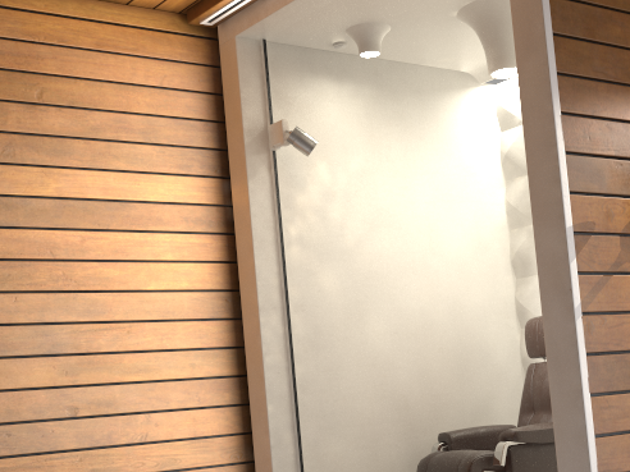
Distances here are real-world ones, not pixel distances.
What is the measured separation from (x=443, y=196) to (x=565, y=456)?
8.20ft

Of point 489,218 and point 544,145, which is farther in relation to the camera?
point 489,218

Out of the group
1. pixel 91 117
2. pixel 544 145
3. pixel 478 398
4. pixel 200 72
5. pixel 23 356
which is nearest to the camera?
pixel 544 145

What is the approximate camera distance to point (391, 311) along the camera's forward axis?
18.4 ft

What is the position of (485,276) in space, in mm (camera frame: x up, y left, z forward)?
(-219, -916, 6044)

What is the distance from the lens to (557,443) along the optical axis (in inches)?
145

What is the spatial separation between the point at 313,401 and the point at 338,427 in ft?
0.63

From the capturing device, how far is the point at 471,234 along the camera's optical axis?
6.04 m

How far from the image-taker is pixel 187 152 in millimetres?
5318

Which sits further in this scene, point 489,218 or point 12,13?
point 489,218

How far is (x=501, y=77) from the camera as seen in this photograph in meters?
5.34

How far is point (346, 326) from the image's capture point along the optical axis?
5.44 meters

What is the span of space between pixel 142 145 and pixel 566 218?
87.0 inches

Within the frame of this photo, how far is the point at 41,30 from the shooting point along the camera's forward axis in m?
5.01

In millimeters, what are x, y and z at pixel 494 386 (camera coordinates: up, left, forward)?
(-800, -955, 5941)

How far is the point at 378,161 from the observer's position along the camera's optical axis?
18.8ft

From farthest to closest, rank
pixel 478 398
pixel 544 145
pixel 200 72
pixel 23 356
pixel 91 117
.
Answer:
pixel 478 398 → pixel 200 72 → pixel 91 117 → pixel 23 356 → pixel 544 145

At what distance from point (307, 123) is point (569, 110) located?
1.95 m

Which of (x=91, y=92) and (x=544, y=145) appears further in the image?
(x=91, y=92)

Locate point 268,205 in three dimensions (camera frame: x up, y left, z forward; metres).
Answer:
(0.14, 0.21, 5.31)

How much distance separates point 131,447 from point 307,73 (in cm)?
199

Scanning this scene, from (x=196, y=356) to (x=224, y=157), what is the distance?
96 centimetres

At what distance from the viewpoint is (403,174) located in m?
5.83
